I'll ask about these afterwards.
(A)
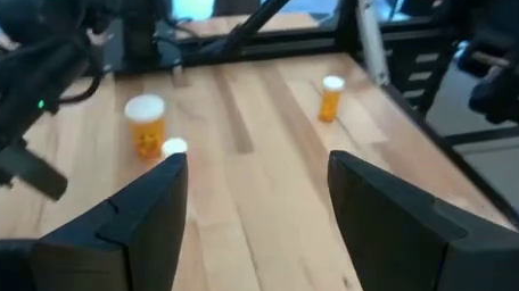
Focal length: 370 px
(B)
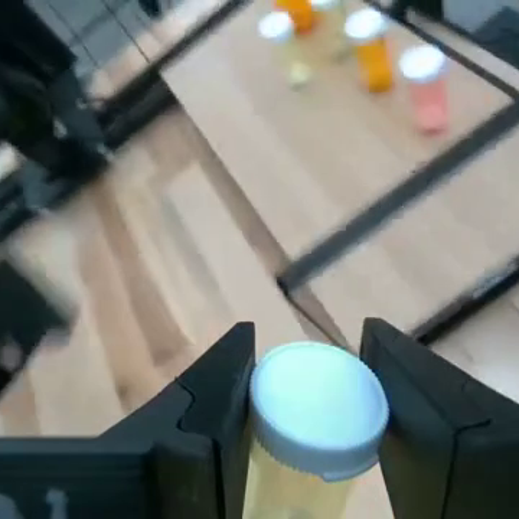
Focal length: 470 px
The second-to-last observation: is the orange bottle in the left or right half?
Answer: left
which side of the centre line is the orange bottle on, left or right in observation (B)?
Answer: right
